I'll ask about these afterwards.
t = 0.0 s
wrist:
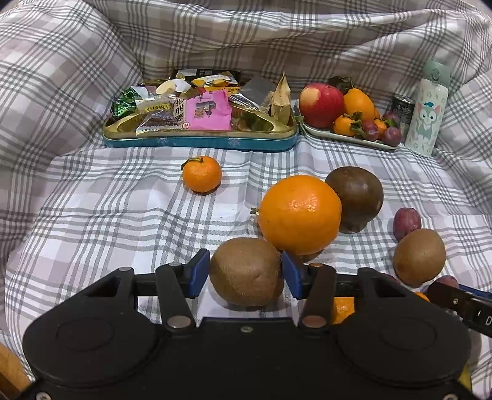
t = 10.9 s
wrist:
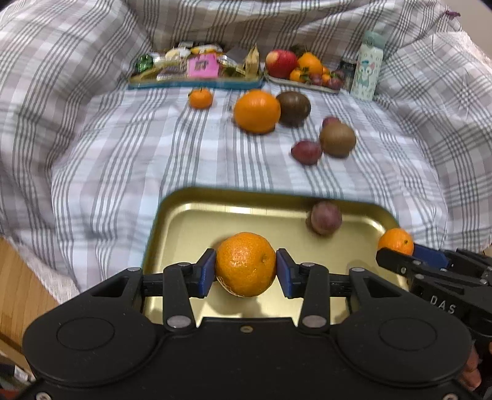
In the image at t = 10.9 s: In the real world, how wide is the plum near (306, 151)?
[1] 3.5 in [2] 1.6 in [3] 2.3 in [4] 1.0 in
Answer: [2] 1.6 in
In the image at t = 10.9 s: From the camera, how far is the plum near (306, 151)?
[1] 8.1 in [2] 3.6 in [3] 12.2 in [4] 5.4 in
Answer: [3] 12.2 in
